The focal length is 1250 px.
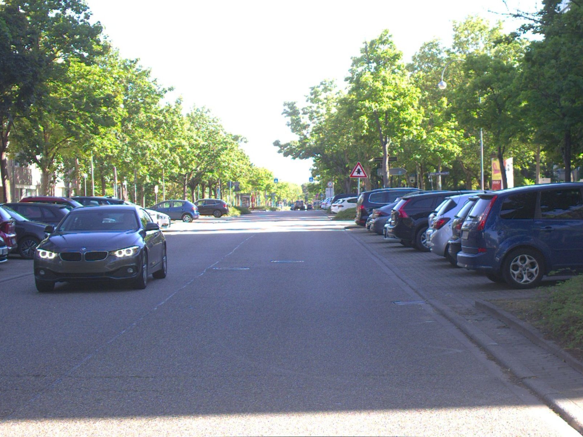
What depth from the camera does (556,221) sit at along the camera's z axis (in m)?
18.9

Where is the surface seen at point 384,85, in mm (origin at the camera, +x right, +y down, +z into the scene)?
(4364, -6220, 58590)

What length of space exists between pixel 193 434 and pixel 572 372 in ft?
12.6

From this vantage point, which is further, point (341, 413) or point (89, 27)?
point (89, 27)

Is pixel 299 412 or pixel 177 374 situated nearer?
pixel 299 412

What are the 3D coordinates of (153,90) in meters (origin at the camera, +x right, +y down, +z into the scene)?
(-8.47, -7.81, 77.05)

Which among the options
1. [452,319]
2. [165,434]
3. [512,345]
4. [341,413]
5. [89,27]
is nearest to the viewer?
[165,434]

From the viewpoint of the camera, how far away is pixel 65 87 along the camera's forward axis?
178 ft

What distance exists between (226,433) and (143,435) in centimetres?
53

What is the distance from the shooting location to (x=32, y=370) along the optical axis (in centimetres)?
1114

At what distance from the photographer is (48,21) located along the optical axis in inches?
1975

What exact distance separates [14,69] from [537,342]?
121 feet

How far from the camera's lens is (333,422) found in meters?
8.54

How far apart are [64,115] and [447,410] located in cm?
4947

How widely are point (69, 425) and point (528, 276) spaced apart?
11.6m

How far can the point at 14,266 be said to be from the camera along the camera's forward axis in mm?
28513

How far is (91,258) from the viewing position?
20.6m

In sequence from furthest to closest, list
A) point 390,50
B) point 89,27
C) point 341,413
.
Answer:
point 390,50
point 89,27
point 341,413

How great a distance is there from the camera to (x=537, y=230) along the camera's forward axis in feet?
61.9

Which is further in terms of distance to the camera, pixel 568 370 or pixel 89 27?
pixel 89 27

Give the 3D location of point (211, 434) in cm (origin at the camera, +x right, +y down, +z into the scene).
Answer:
(-52, 139, 808)

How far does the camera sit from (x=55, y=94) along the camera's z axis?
1913 inches

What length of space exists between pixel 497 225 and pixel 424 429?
36.2 feet
